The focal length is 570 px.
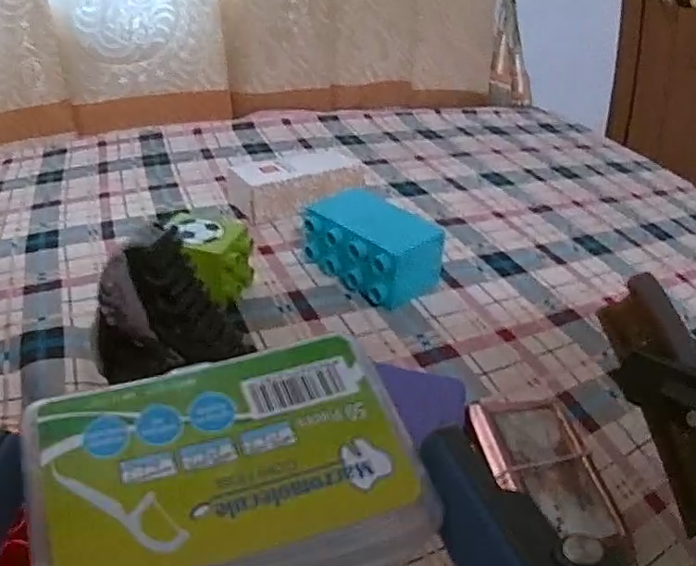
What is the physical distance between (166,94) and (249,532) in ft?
1.541

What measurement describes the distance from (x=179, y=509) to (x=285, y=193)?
0.862 feet

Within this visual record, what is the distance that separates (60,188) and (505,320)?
316 millimetres

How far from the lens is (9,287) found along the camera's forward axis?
0.261 meters

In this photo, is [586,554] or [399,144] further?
[399,144]

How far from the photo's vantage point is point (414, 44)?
0.562 metres

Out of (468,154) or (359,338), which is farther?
(468,154)

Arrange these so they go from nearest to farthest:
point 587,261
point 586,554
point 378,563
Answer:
1. point 586,554
2. point 378,563
3. point 587,261

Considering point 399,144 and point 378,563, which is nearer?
point 378,563

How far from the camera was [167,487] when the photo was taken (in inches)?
3.81

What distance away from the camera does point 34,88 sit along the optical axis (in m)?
0.422

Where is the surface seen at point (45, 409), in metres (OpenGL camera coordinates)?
(-0.062, -0.027, -0.104)

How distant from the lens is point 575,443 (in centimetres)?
18.9

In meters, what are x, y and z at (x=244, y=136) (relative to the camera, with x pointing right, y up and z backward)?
(-0.088, 0.129, -0.479)

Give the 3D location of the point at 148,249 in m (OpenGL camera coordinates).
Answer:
(-0.066, 0.011, -0.180)

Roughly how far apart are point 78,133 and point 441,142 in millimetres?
336

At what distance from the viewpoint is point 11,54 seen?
39.3 centimetres

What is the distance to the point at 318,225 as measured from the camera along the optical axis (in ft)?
0.953

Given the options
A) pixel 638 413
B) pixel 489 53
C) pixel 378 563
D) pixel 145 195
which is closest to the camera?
pixel 378 563

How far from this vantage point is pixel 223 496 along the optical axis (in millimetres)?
98

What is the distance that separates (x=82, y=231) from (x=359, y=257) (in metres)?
0.174

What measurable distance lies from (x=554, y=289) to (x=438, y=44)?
0.373 m

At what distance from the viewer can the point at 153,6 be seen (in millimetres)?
426
